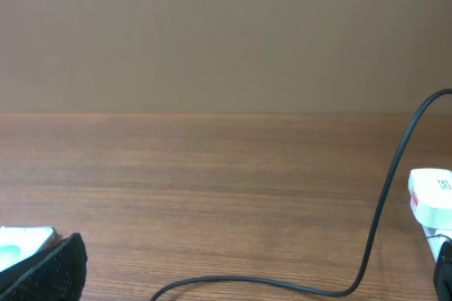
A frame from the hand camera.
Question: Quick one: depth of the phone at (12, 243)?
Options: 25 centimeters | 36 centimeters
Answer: 36 centimeters

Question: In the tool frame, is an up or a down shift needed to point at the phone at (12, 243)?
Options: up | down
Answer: down

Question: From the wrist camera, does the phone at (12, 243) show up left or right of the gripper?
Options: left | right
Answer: left

